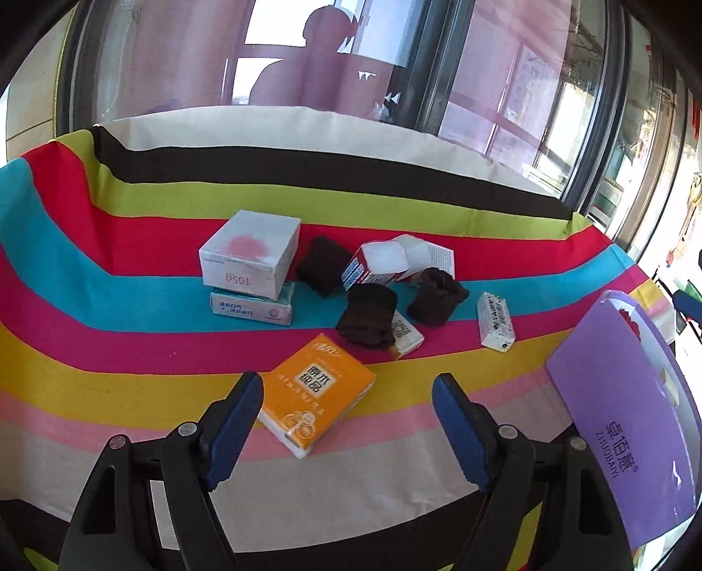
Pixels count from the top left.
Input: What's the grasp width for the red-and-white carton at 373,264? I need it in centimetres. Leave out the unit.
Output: 3.4
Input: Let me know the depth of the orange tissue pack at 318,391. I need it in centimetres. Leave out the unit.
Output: 15.8
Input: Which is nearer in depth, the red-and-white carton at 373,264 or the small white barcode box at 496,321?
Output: red-and-white carton
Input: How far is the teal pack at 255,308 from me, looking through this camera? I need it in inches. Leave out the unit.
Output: 8.4
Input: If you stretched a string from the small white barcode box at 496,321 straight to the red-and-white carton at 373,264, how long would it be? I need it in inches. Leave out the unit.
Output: 6.2
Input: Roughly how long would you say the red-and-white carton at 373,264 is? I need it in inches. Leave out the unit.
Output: 2.2
